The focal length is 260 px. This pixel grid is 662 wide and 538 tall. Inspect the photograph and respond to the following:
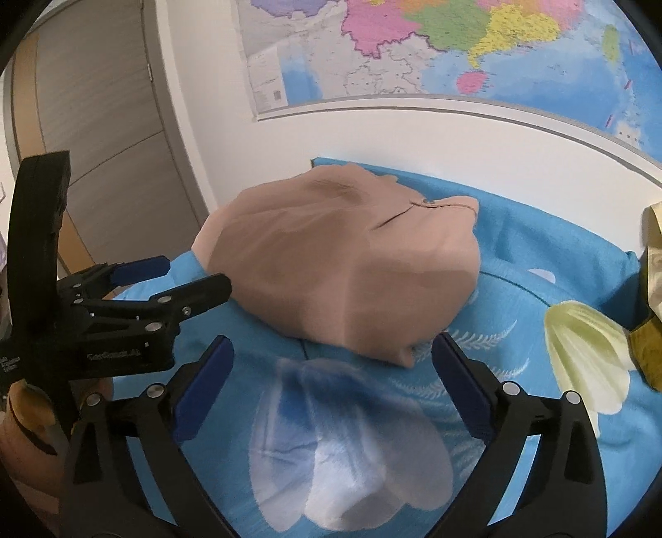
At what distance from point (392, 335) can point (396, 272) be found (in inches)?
1.91

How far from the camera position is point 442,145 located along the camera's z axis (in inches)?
10.38

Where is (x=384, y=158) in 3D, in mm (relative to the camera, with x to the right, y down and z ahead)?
(79, -160, 341)

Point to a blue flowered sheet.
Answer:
(517, 265)

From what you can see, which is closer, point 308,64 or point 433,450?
point 433,450

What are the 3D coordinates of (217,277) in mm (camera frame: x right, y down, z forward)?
(-65, 5, 140)

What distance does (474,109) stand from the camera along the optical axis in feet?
0.671

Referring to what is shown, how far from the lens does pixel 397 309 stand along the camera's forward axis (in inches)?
6.50

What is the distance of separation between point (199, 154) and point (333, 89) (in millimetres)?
940

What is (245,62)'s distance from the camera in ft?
1.370

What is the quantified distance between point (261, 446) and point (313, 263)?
0.457 ft

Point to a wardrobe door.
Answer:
[104,116]

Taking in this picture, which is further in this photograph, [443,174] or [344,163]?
[344,163]

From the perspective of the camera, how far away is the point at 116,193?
79.8 centimetres

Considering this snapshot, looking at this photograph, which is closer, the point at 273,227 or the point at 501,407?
the point at 501,407

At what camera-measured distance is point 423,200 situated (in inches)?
10.75

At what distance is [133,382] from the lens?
0.178 m

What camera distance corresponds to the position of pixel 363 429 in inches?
5.38

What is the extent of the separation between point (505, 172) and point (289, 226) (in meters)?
0.240
